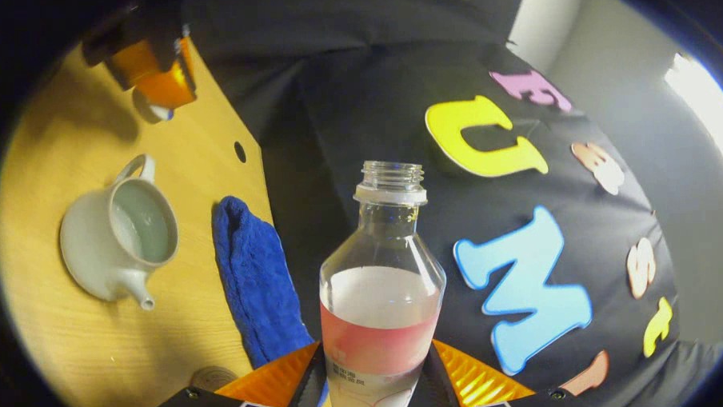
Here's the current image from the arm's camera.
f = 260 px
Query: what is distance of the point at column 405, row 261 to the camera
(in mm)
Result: 99 mm
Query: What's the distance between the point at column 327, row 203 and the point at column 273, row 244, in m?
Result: 0.20 m
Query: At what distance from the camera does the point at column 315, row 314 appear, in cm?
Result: 47 cm
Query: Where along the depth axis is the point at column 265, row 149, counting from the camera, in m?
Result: 0.72 m
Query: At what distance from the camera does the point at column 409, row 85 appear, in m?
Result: 0.79 m
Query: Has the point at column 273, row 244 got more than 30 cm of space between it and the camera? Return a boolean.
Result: True
